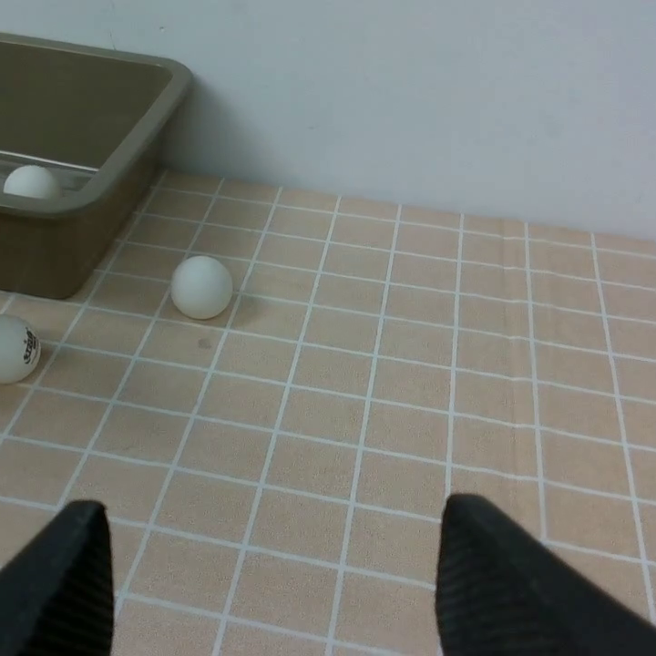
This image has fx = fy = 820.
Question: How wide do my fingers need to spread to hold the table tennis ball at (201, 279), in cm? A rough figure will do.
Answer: 4 centimeters

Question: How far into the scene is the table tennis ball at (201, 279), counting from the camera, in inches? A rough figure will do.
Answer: 20 inches

